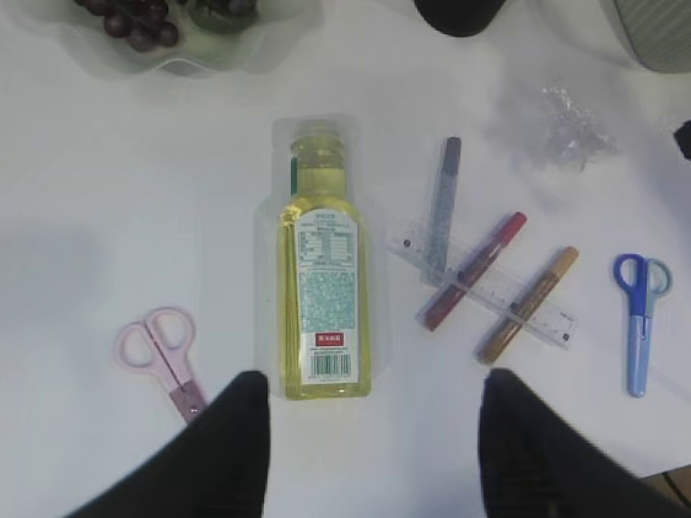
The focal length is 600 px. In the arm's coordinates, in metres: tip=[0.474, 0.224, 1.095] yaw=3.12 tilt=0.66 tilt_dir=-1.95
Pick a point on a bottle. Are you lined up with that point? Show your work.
Bottle: pixel (322, 279)
Where the gripper would land if lowered straight down: (250, 404)
Gap right in the image ≈ 0.038 m
Gap up in the image ≈ 0.081 m
Image right, in the arm's axes = (cos(yaw), sin(yaw)) = (cos(3.12), sin(3.12)) = (-1.000, 0.022)
Image up, in the arm's axes = (-sin(yaw), cos(yaw)) = (-0.022, -1.000)
Move = gap right × image right + gap up × image up = 0.038 × (-1.000, 0.022) + 0.081 × (-0.022, -1.000) = (-0.040, -0.080) m
Goal = tip + move = (0.474, 0.224) + (-0.040, -0.080) = (0.434, 0.144) m
Distance to move = √((-0.040)² + (-0.080)²) = 0.089 m
Lined up (within 0.02 m)? 0.089 ≥ 0.02, so no
